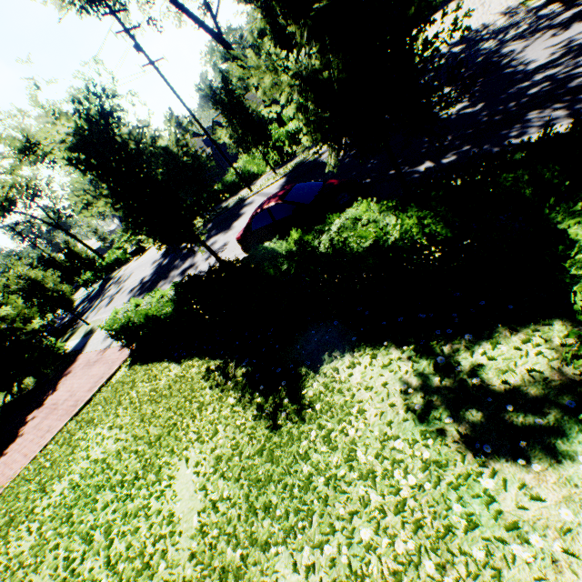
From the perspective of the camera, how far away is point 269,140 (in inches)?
725

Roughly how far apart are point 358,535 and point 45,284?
27.6m

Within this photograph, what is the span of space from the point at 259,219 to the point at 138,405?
679 centimetres

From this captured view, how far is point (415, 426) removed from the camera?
3568 mm

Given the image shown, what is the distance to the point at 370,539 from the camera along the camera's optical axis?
2.93 meters

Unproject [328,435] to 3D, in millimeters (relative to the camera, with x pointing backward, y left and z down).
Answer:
(-4059, -526, 2010)

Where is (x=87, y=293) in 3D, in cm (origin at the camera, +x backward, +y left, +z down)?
(-4347, 3036, 34)

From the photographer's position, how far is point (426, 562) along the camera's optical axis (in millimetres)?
2527

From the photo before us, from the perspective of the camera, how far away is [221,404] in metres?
6.02

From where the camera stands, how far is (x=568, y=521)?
7.62 ft

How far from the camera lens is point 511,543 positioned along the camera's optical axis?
2398mm

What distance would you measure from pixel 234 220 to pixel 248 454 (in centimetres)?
1625

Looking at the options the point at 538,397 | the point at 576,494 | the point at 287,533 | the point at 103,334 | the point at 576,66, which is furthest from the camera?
the point at 103,334

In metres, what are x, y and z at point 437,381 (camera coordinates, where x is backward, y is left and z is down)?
(-3.85, -1.94, 1.20)

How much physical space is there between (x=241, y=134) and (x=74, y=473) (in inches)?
695

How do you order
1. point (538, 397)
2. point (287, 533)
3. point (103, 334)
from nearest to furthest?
point (538, 397)
point (287, 533)
point (103, 334)

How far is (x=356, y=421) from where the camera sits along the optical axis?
4027 millimetres

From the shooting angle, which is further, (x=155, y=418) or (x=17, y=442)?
(x=17, y=442)

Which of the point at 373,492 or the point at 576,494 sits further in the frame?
the point at 373,492

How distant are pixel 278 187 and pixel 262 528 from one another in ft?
55.5

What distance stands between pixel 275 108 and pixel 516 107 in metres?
6.95

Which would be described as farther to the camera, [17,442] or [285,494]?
[17,442]

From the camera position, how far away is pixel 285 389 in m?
5.28
